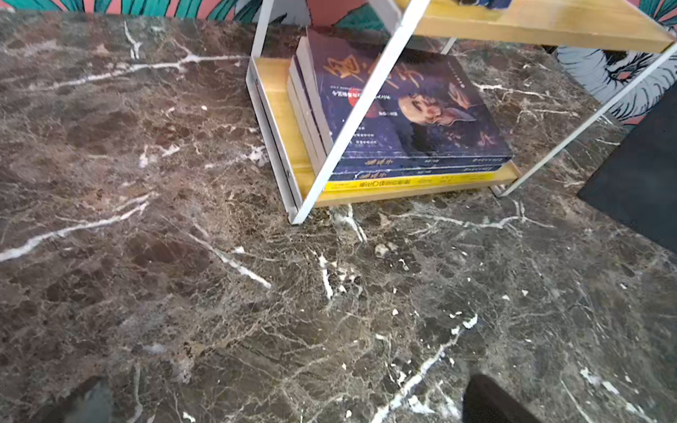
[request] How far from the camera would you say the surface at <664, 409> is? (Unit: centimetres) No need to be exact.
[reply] 41 centimetres
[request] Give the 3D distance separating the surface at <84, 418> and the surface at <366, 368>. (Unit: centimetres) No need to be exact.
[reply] 26 centimetres
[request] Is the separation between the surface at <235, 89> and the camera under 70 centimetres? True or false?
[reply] true
